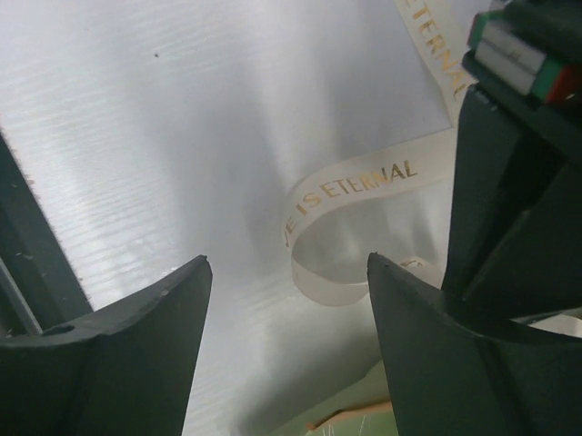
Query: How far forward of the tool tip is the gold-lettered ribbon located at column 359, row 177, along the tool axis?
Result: Around 2.2 in forward.
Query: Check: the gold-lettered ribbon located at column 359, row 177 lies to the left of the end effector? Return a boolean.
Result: False
